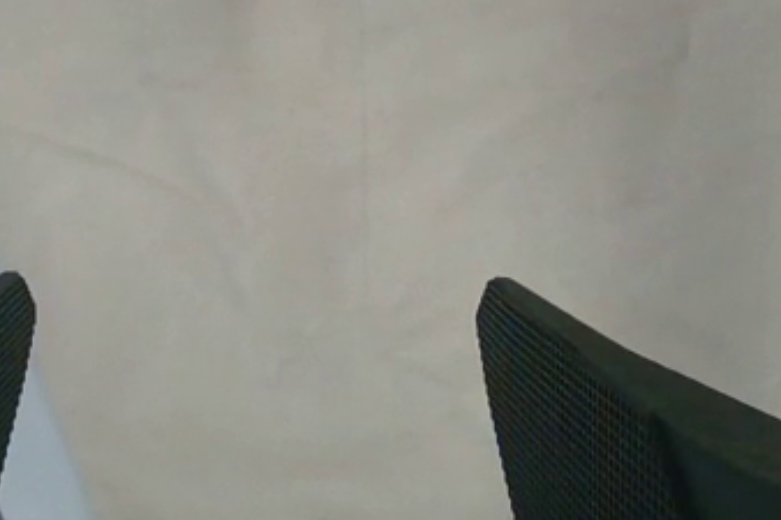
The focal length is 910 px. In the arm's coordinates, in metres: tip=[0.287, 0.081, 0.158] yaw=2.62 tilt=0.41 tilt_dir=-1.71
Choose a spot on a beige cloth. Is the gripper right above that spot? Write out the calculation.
Beige cloth: pixel (283, 75)
Going straight down, the gripper lands at: (334, 25)
Error right in the picture ≈ -0.016 m
Error up in the picture ≈ -0.018 m
Picture right, in the arm's axes = (cos(yaw), sin(yaw)) = (cos(2.62), sin(2.62)) = (-0.867, 0.498)
Picture up, in the arm's axes = (-sin(yaw), cos(yaw)) = (-0.498, -0.867)
Move = error right · picture right + error up · picture up = -0.016 · (-0.867, 0.498) + (-0.018) · (-0.498, -0.867) = (0.023, 0.008) m
Goal = tip + move = (0.287, 0.081) + (0.023, 0.008) = (0.310, 0.089) m
Distance to move = √(0.023² + 0.008²) = 0.024 m
Lined up (within 0.02 m)? 0.024 ≥ 0.02, so no
